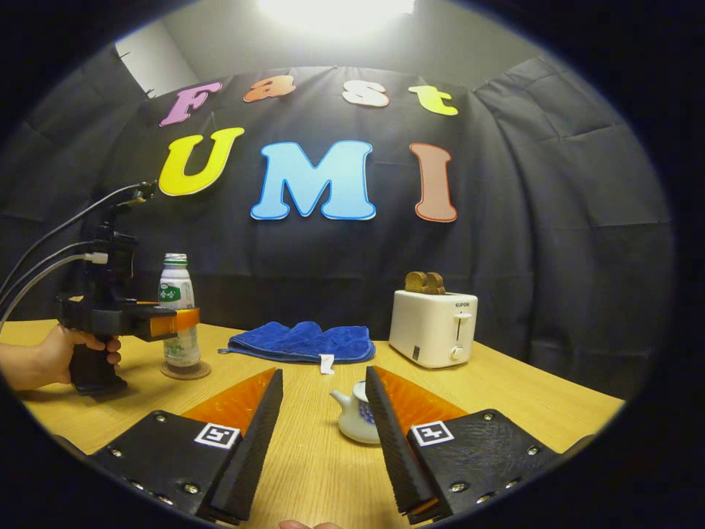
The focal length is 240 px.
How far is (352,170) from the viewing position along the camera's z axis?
0.683 meters

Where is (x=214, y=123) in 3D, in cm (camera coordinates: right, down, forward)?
(-53.6, -68.0, 67.6)

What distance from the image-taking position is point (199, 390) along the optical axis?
23.8 centimetres

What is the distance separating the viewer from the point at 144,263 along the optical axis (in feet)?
1.857

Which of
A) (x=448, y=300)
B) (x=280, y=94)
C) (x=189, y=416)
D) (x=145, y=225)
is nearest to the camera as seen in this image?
(x=189, y=416)

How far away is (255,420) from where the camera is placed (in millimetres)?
74

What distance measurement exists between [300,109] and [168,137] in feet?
1.946

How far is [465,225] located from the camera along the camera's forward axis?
0.704 metres

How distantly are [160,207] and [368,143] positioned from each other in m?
0.778

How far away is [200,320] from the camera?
630mm

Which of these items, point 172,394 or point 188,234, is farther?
point 188,234

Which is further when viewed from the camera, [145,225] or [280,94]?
[280,94]

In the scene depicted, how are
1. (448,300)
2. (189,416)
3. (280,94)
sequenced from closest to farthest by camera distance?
1. (189,416)
2. (448,300)
3. (280,94)

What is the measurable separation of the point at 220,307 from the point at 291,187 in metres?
0.475

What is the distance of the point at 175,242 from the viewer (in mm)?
611

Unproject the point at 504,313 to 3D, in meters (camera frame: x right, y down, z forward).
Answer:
(0.469, 0.160, 0.593)

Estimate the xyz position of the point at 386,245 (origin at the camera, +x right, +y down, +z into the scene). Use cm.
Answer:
(10.0, -6.4, 67.1)

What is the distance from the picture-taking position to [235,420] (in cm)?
7.1

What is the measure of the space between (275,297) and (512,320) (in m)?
0.717

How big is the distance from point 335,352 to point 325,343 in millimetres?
34

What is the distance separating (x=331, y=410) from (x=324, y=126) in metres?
0.921

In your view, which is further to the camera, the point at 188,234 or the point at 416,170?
the point at 416,170

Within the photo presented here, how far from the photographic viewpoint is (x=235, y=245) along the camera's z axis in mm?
635
